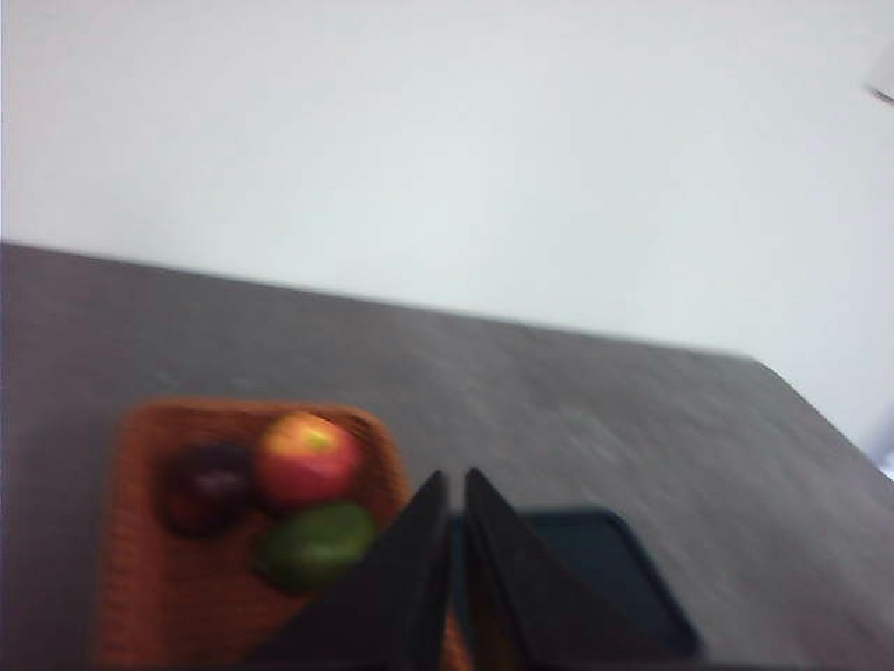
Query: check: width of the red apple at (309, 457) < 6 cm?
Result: no
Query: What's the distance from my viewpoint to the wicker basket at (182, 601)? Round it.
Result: It's 39 cm away.
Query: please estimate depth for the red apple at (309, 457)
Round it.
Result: Approximately 44 cm.
